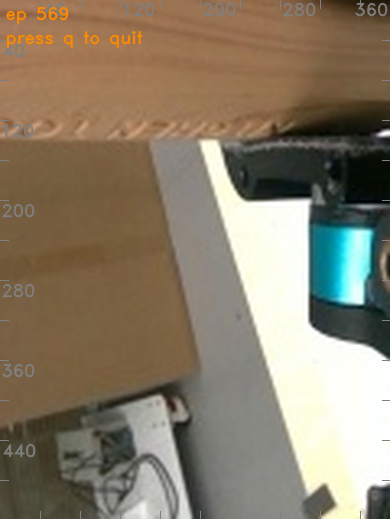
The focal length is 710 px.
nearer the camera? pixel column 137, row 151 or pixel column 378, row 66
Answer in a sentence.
I'd say pixel column 378, row 66.

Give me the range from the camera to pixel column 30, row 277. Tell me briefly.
193 cm or so.

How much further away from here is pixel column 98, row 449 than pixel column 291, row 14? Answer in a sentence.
Pixel column 98, row 449 is farther by 222 cm.

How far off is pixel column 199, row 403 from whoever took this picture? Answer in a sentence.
Pixel column 199, row 403 sits about 212 cm away.

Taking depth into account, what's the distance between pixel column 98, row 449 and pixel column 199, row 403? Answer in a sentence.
The distance is about 39 cm.

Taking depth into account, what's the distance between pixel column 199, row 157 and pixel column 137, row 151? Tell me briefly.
approx 30 cm

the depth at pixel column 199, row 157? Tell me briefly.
Approximately 194 cm.

